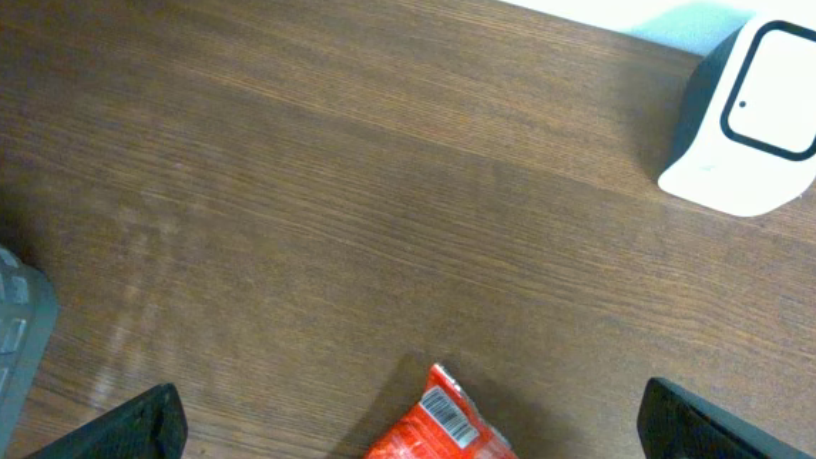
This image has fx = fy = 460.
How much does the wrist need to advance for the fingertips to be even with the grey basket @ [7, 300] (mm)? No need to be exact.
=> 169 millimetres
To line the hand up with the red bag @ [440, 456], how far left or right, and how far up or down (mm)? No need to be exact.
=> 16 millimetres to the right; 182 millimetres down
State whether the grey basket appears left or right of the gripper.
=> Left
What distance along the pointing axis separates the jaws from the red bag (mm)? No need to be exact.
=> 136 millimetres
